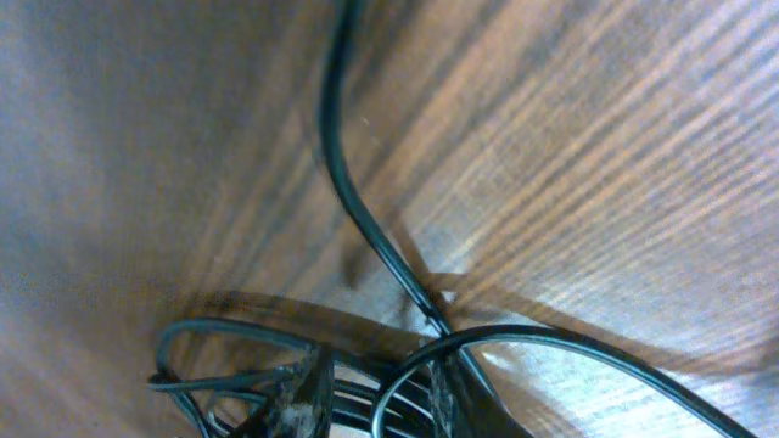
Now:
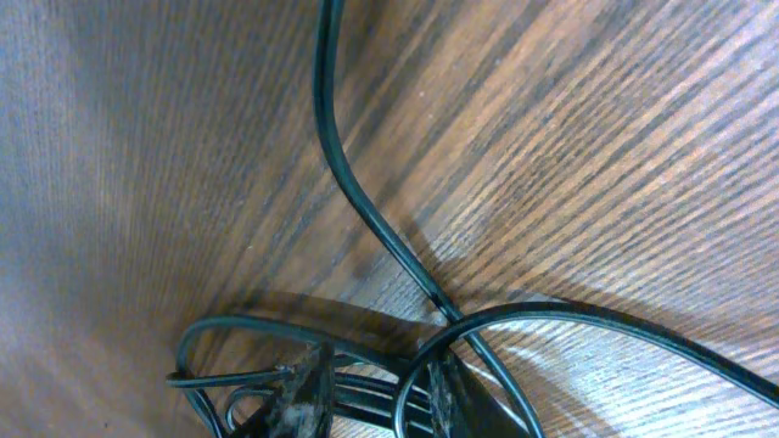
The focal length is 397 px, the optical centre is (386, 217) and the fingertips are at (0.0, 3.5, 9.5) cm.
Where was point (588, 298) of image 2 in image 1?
[570, 324]
